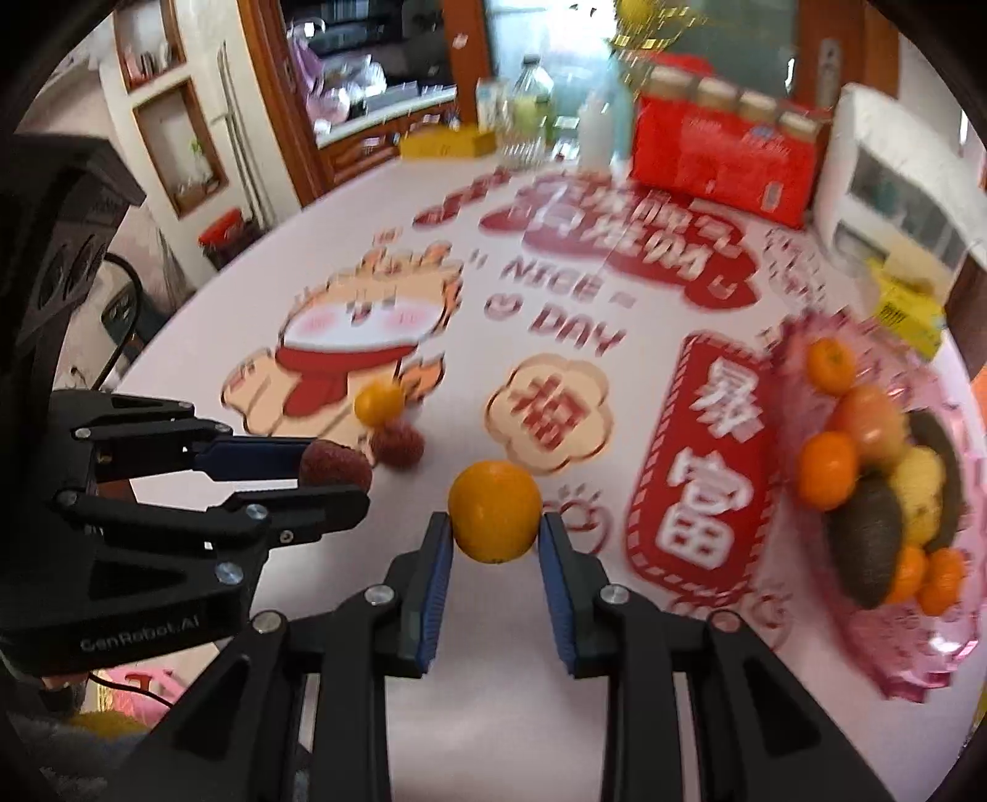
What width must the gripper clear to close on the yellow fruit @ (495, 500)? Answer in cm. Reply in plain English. Width-wise, the yellow fruit @ (495, 500) comes in at 2.9 centimetres.
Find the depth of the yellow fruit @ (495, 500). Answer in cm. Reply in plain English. The camera sees the yellow fruit @ (495, 500) at a depth of 11.0 centimetres.
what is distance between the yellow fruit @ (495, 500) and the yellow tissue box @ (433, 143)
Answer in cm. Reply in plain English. The distance of the yellow fruit @ (495, 500) from the yellow tissue box @ (433, 143) is about 72.6 centimetres.
